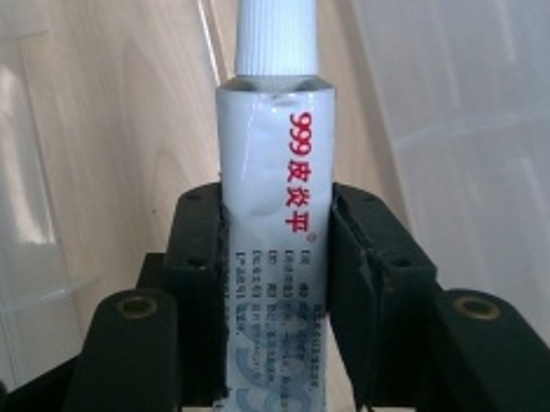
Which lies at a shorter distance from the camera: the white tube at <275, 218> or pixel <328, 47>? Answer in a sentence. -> The white tube at <275, 218> is nearer.
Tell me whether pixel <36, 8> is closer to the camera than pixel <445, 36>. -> Yes.
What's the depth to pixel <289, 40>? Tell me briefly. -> Looks like 90 millimeters.
